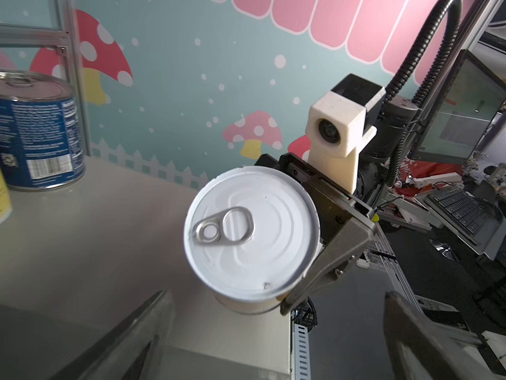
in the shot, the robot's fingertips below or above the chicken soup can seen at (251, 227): below
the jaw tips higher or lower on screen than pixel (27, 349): higher
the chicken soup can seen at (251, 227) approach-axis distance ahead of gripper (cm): 3.3
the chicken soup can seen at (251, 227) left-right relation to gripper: left
